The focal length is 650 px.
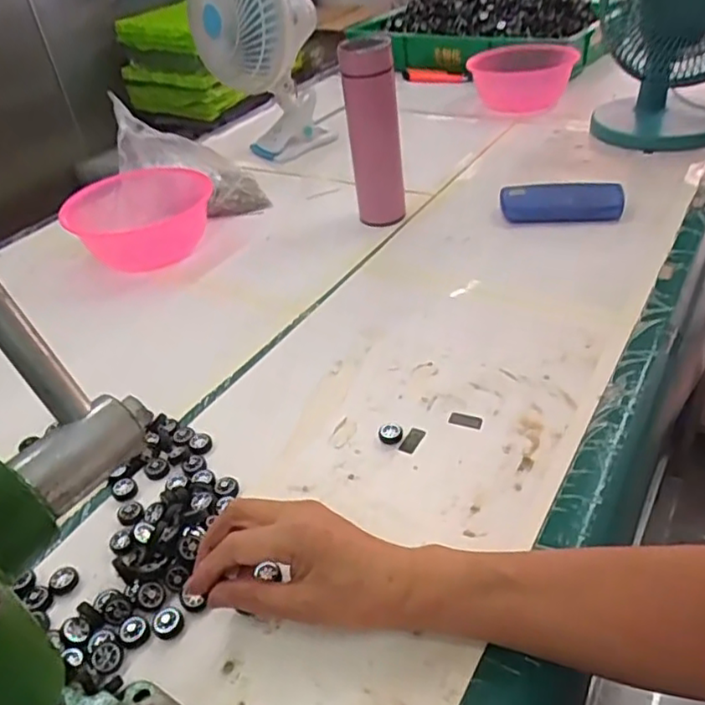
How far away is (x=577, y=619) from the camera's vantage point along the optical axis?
0.37m

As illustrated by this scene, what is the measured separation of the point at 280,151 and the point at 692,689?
951 mm

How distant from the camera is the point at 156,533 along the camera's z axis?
47.9cm

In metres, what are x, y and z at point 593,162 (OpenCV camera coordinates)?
(0.369, -0.291, 0.992)

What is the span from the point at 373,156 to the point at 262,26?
30.6 centimetres

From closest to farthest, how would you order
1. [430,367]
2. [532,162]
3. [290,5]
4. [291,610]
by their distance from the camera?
[291,610], [430,367], [290,5], [532,162]

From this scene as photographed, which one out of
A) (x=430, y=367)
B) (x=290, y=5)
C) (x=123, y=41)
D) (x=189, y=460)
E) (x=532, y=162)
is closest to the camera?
(x=189, y=460)

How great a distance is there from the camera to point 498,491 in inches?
19.56

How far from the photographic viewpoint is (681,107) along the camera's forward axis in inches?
39.22

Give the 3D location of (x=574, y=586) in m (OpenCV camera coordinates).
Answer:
(0.128, 0.135, 0.374)

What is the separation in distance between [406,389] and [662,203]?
48.7 centimetres

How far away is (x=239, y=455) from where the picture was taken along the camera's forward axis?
0.54 metres

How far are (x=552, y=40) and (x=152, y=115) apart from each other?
5.151 feet

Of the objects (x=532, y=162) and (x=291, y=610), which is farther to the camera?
(x=532, y=162)

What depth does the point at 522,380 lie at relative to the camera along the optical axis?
23.21 inches

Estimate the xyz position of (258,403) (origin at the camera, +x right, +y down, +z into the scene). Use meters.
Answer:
(-0.085, 0.046, 0.586)

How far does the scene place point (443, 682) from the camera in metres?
0.39

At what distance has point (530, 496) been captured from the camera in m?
0.49

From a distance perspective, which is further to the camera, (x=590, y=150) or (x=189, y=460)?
(x=590, y=150)

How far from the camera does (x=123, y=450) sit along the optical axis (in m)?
0.25

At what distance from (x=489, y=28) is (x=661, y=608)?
1320 mm

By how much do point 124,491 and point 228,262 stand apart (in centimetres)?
36.3

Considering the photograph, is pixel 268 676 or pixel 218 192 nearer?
pixel 268 676
